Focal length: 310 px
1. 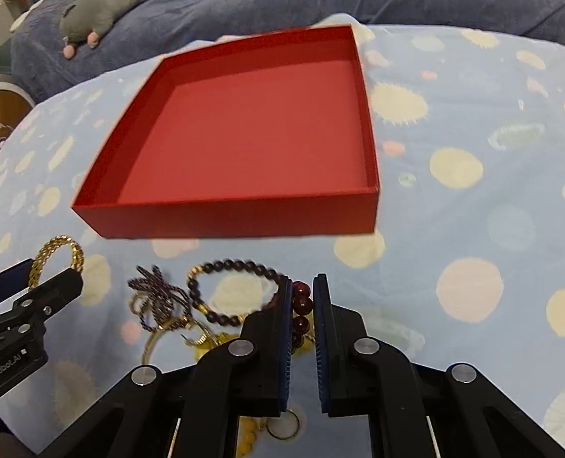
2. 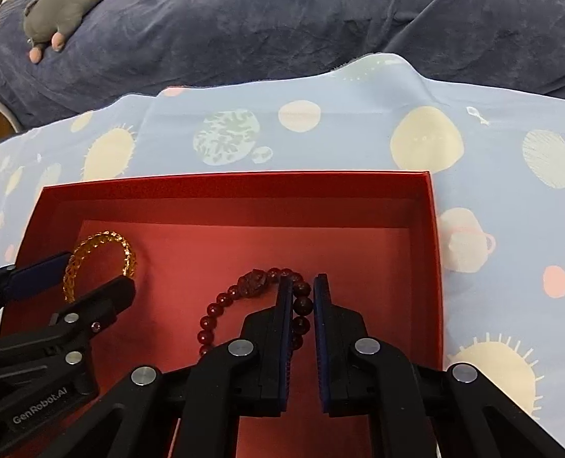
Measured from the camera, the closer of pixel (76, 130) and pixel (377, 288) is pixel (377, 288).
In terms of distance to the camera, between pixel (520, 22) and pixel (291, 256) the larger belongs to pixel (520, 22).
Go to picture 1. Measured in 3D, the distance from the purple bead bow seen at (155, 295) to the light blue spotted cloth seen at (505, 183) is 28.7 centimetres.
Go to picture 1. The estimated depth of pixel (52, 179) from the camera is 34.4 centimetres.
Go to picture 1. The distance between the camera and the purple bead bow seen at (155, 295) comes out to 21.8 centimetres.
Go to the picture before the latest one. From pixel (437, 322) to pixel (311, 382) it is 8.5 centimetres.
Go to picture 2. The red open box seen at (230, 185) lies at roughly 14.2 centimetres from the camera.
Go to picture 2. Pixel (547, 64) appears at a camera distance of 41.8 centimetres.
